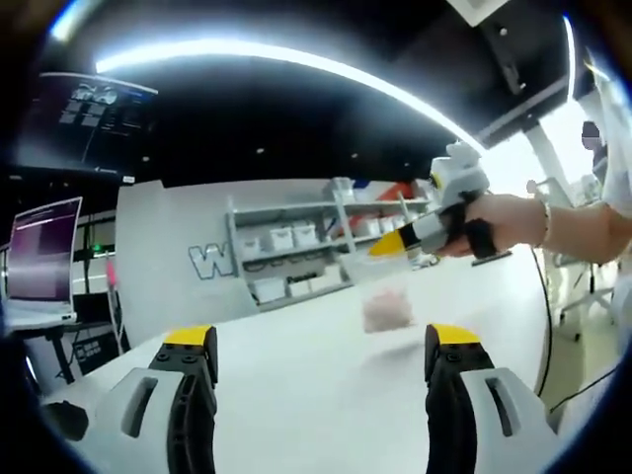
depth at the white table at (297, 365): 27.5 cm.
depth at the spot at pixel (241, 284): 147.1 cm.
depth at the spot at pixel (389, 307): 23.5 cm.
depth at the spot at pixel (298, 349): 35.9 cm.
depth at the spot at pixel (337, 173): 372.0 cm.
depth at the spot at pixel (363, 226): 323.6 cm.
